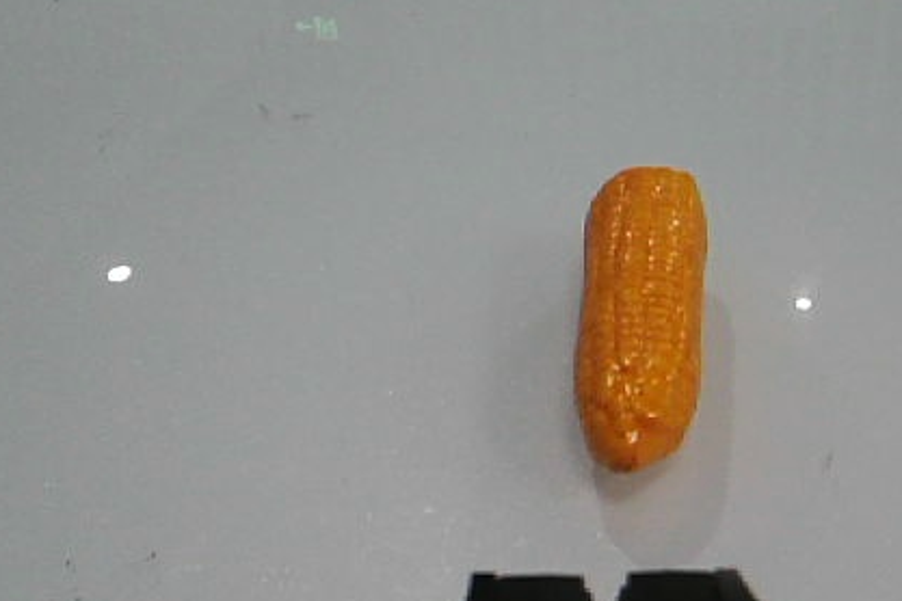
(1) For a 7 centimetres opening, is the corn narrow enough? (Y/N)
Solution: Y
